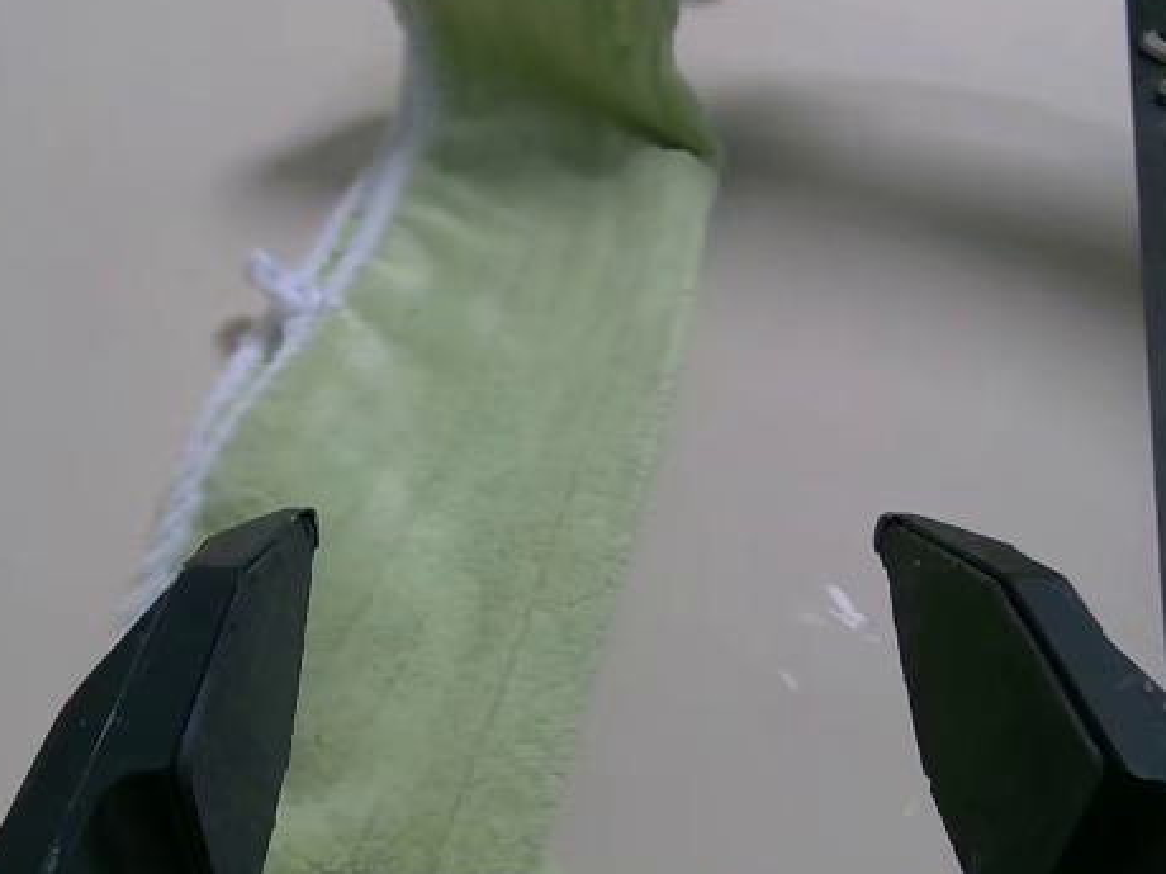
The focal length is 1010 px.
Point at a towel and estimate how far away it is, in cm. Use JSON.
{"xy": [452, 383], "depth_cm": 27.5}
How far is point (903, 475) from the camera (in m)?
0.26
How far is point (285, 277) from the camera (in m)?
0.32
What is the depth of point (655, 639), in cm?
22.9
